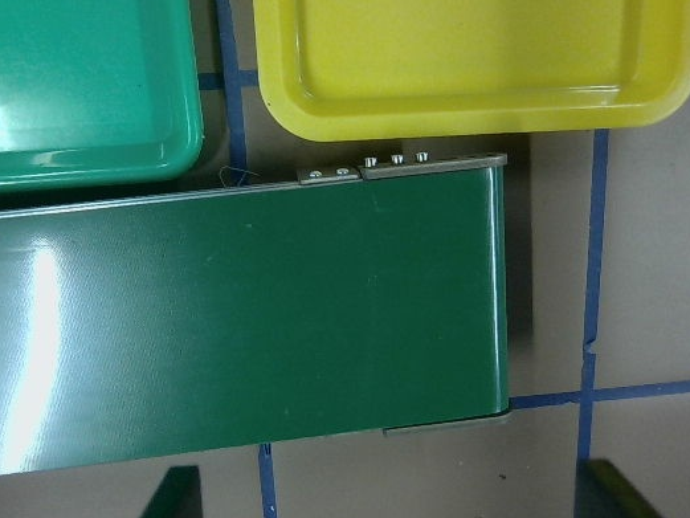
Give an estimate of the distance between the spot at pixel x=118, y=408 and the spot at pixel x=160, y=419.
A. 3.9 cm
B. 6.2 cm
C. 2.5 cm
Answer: C.
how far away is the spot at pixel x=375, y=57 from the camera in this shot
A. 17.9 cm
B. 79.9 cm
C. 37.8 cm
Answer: C.
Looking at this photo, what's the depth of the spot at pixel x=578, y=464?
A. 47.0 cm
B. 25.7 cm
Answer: A.
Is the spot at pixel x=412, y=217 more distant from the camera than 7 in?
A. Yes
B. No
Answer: A.
